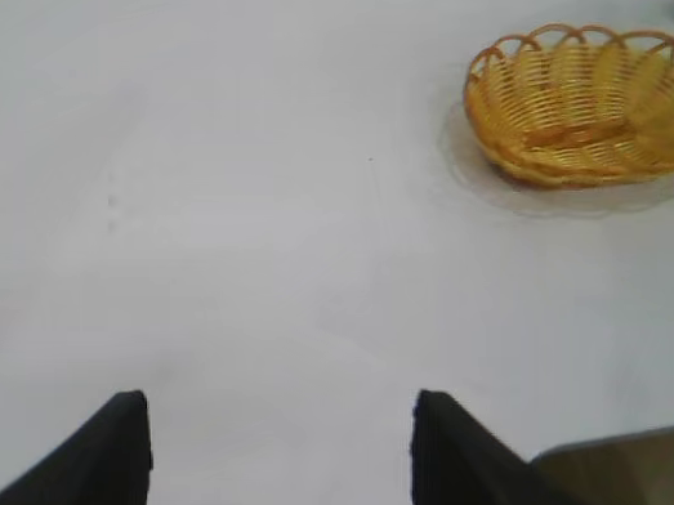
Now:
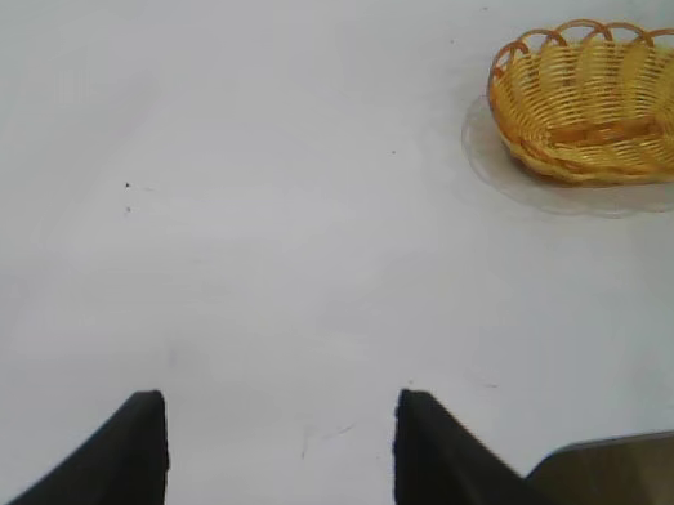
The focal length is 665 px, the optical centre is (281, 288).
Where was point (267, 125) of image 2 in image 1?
[247, 137]
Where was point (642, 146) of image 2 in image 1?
[616, 147]
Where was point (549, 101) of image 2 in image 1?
[525, 105]
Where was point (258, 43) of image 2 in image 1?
[235, 55]
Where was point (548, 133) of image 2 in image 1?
[524, 137]
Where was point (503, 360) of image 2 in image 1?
[487, 364]
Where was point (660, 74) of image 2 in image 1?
[632, 75]
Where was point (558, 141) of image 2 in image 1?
[534, 144]
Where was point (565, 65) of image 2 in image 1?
[539, 69]
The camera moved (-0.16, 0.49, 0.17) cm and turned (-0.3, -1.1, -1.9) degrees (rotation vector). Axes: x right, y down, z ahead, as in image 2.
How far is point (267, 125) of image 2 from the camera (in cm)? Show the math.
In image 1: (247, 137)
Lens distortion: small
Without the rotation = (247, 137) rotated by (0.3, 1.1, 1.9) degrees = (265, 133)
Parallax in y = 133 - 125 = 8 px, too small to triangulate
Depth: about 43.9 cm
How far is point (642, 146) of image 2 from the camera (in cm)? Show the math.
In image 1: (616, 147)
Lens distortion: small
Without the rotation = (616, 147) rotated by (0.3, 1.1, 1.9) degrees = (637, 153)
Parallax in y = 153 - 146 = 7 px, too small to triangulate
Depth: about 41.9 cm
